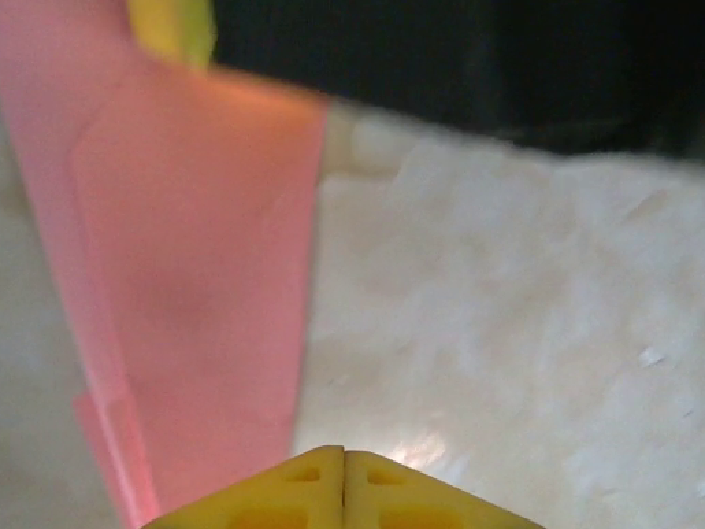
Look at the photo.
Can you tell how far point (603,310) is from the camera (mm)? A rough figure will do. Its depth is about 158 mm.
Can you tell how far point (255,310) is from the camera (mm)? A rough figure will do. Its depth is about 112 mm.
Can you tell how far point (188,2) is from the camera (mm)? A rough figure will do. Its depth is about 65 mm.
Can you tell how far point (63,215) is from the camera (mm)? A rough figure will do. Its depth is about 97 mm.
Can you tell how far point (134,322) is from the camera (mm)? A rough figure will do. Its depth is about 102 mm.
